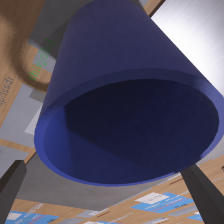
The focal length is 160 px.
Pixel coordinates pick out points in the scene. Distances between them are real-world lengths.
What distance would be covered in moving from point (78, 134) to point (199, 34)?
0.115 meters

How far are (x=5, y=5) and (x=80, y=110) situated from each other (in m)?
0.081

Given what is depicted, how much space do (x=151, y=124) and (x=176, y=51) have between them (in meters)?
0.059

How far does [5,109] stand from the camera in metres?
0.160

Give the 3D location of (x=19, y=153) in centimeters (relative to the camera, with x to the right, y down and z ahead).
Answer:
(-12.4, 5.6, 21.4)

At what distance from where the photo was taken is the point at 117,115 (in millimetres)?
124

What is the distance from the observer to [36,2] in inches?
4.03

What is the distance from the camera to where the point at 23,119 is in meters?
0.172

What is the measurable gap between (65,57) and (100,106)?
0.228 feet

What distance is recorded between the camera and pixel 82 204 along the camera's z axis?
0.369 metres

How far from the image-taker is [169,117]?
0.319 ft

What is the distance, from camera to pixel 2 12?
10.4 centimetres

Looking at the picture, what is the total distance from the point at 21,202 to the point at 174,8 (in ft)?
1.365

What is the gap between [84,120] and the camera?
10.9cm

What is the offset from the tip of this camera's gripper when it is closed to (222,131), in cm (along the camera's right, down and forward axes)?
(4.6, -2.4, -3.9)

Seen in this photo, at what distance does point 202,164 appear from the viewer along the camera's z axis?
0.937 ft

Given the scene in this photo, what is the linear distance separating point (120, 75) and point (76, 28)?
5.3cm

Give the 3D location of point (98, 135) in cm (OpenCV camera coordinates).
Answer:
(-0.9, 1.6, 10.7)

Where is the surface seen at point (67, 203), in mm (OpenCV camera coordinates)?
(-99, 202, 357)
